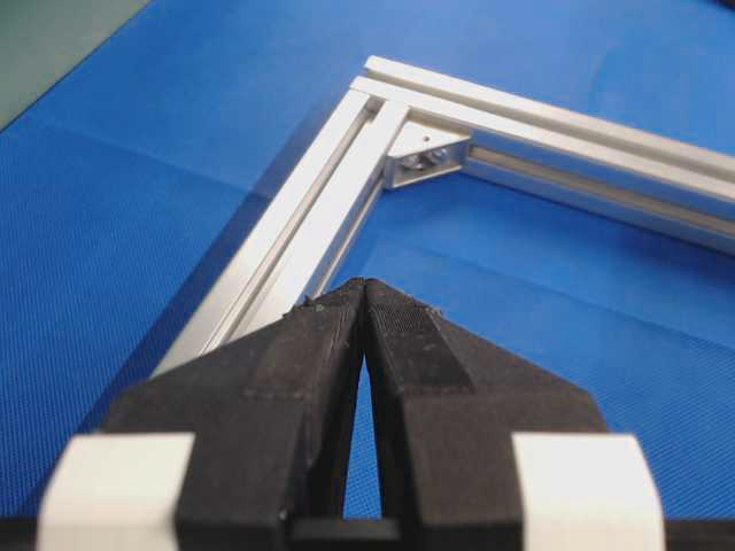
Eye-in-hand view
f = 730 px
farther from viewpoint the spot at (x=451, y=286) vs the spot at (x=704, y=510) ... The spot at (x=451, y=286)
measured depth of the spot at (x=652, y=312) ... 11.1 inches
estimated 3D distance, the spot at (x=396, y=312) to the spot at (x=454, y=144) ... 8.2 inches
estimated depth of the spot at (x=64, y=340) ... 10.0 inches
relative depth the spot at (x=454, y=144) wrt the spot at (x=396, y=312) ... 7.7 inches
